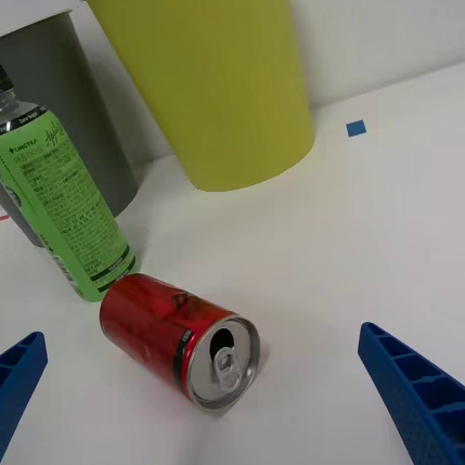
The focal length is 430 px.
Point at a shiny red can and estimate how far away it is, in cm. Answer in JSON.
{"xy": [176, 339], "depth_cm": 22.5}
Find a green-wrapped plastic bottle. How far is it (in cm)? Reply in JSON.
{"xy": [50, 185], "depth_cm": 32.6}
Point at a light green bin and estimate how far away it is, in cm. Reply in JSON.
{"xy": [217, 52], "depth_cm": 38.1}
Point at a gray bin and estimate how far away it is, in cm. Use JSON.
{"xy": [88, 107], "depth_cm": 48.5}
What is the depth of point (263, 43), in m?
0.391
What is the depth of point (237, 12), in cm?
36.7
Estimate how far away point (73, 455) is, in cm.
24.9
